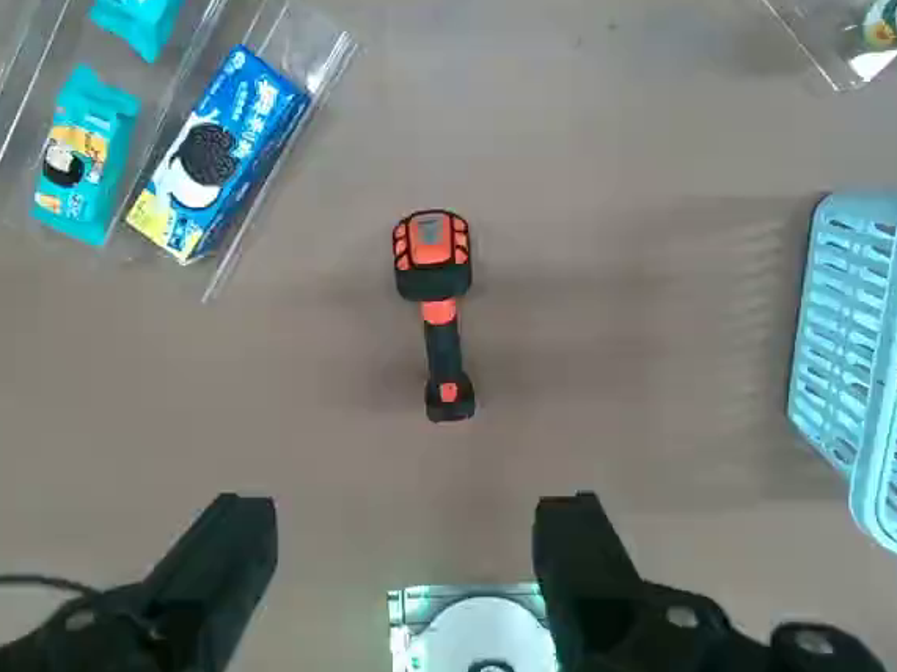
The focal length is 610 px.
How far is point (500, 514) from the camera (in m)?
0.691
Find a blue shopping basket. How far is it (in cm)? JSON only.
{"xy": [875, 371], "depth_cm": 47.3}
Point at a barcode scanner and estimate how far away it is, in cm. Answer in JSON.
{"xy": [435, 308], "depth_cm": 54.5}
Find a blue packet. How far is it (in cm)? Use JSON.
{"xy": [217, 151], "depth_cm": 49.6}
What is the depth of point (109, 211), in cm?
48.7
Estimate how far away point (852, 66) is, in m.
0.568
